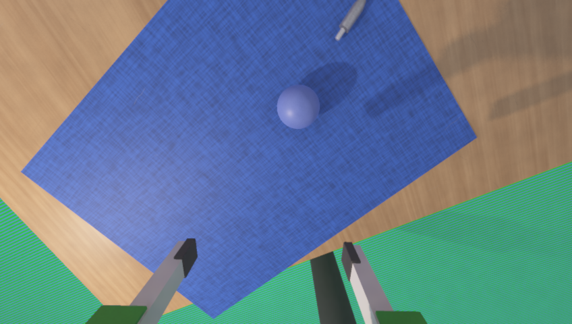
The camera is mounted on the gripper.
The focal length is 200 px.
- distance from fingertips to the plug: 8.4 in.
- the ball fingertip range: 4.7 in.
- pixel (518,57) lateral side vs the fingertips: Right.
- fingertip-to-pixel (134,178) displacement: 6.9 in to the left, 0.2 in up, 4.6 in forward.
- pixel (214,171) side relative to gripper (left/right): Left.
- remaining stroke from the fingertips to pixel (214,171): 4.6 in.
